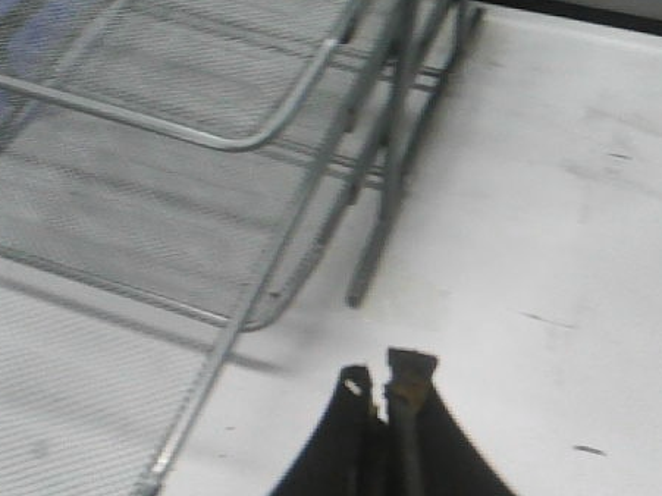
Input: Which lies at the greater depth: the spot at pixel column 124, row 190 or the spot at pixel column 336, row 357? Reply in plain English.
Output: The spot at pixel column 124, row 190, it's more distant.
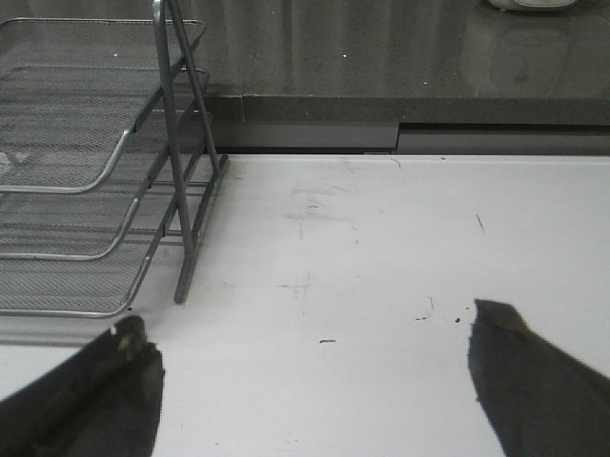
Input: Which lies at the greater depth: the spot at pixel column 50, row 305 or the spot at pixel column 108, row 345? Reply in plain English.
Output: The spot at pixel column 50, row 305, it's more distant.
